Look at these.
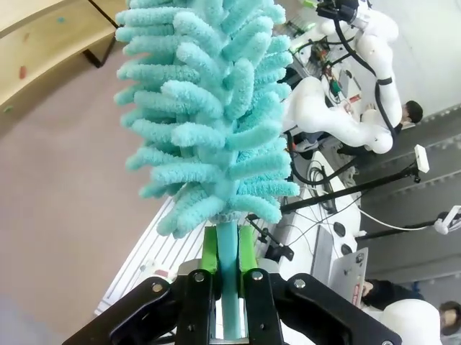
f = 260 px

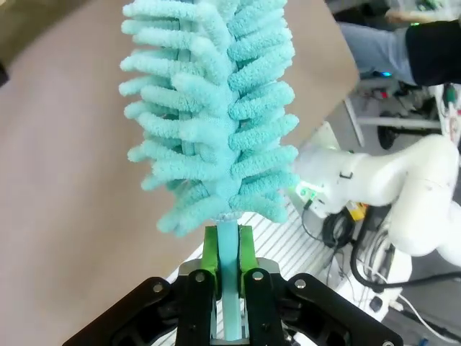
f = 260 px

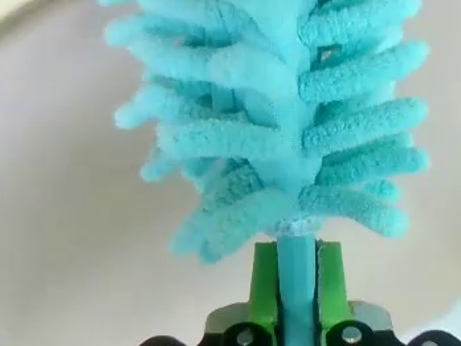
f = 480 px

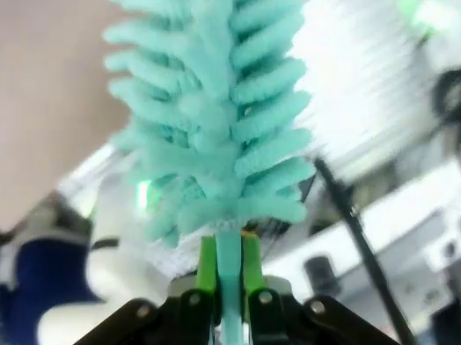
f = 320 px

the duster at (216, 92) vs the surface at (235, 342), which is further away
the surface at (235, 342)
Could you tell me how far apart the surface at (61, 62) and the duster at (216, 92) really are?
roughly 36.6 centimeters
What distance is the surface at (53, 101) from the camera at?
roughly 39.5 centimeters
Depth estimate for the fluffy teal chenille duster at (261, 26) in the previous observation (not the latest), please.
roughly 9.8 centimeters
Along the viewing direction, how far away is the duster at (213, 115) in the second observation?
roughly 10.2 centimeters
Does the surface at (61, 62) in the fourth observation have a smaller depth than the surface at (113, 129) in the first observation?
yes
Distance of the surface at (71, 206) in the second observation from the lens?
roughly 32.2 centimeters
